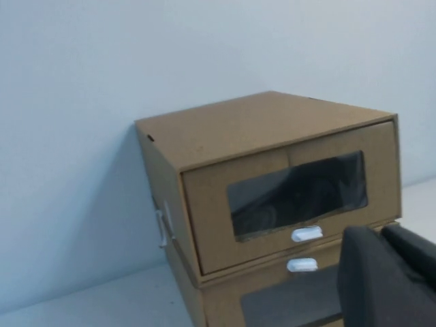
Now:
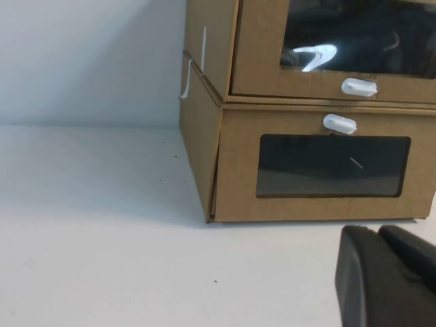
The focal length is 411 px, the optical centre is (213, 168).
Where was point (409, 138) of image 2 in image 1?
hidden
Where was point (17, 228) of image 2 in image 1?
out of view
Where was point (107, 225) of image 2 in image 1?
out of view
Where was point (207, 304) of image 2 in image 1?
out of view
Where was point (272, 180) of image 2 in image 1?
out of view
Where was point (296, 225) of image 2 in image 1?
out of view
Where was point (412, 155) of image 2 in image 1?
hidden
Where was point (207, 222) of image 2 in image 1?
out of view
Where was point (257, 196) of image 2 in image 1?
out of view
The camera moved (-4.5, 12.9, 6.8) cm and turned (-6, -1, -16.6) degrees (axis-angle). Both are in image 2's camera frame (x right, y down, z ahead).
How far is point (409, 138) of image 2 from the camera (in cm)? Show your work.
In image 1: hidden, so can't triangulate
Depth ≈ 43.3 cm
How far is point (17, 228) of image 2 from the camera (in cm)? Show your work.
In image 1: out of view, so can't triangulate
Depth ≈ 39.7 cm
